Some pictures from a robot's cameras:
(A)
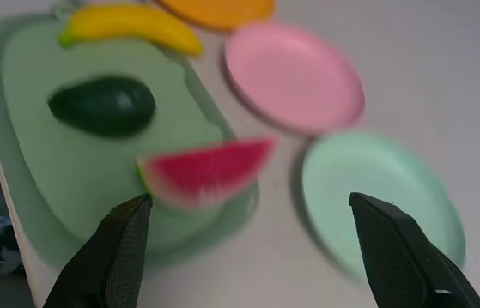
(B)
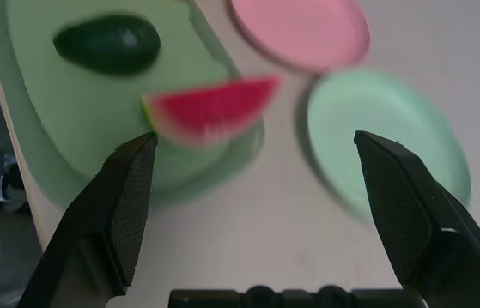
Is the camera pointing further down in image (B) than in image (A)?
Yes
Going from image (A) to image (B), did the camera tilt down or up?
Down
